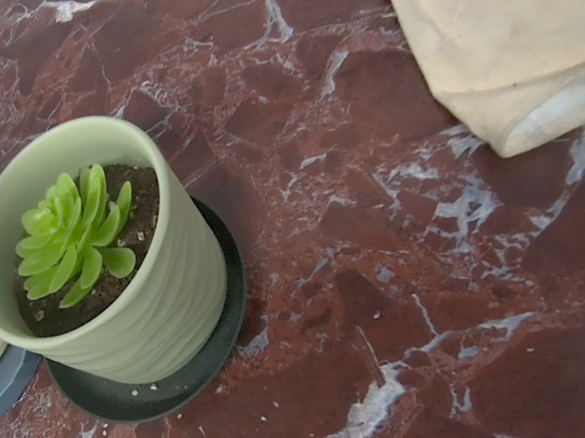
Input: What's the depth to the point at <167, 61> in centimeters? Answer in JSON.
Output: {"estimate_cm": 35}
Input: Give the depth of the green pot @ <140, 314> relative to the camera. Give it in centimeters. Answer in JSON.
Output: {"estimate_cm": 18}
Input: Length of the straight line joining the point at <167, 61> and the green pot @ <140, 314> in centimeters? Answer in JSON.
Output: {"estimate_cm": 22}
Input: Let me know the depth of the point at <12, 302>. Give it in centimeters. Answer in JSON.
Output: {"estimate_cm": 20}
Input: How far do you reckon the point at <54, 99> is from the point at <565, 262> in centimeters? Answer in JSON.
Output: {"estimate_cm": 34}
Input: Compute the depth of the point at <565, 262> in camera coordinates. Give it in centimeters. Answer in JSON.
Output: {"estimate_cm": 25}
